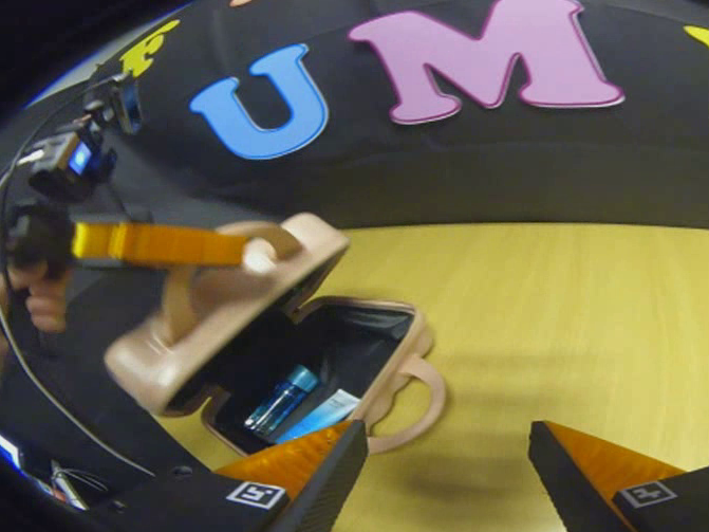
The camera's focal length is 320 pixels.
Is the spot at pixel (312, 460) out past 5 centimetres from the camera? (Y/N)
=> Y
